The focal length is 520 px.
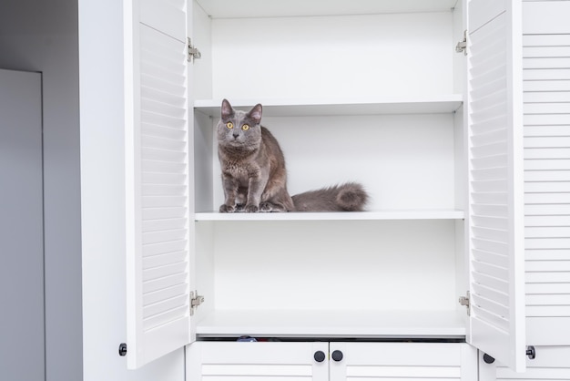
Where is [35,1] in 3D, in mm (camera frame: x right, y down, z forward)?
(-1299, -986, 2727)

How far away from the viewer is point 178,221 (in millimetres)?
1471

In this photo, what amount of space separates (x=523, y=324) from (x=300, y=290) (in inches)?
32.0

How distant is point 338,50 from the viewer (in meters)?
1.84

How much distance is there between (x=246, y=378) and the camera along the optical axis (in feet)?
4.98

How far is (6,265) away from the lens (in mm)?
2451

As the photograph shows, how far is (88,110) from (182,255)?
1.74ft

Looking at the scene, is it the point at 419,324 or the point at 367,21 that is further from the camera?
the point at 367,21

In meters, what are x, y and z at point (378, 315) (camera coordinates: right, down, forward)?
(0.30, 0.40, 1.68)

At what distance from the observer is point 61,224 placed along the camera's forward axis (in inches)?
105

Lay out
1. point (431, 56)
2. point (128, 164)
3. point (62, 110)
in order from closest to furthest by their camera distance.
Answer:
point (128, 164), point (431, 56), point (62, 110)

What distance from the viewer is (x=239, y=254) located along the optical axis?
1852 millimetres

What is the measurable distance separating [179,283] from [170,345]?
170 millimetres

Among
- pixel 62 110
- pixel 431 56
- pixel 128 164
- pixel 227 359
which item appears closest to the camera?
pixel 128 164

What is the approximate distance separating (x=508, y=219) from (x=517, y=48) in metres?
0.38

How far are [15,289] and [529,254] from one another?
224 cm

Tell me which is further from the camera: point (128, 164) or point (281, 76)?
point (281, 76)

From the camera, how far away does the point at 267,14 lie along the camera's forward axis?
5.97 feet

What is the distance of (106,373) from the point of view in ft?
5.25

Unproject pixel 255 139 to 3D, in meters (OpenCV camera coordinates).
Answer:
(-0.09, -0.15, 1.58)

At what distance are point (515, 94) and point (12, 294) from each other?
2.34 meters

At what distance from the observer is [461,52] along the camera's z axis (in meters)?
1.57

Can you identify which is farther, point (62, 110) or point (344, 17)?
point (62, 110)
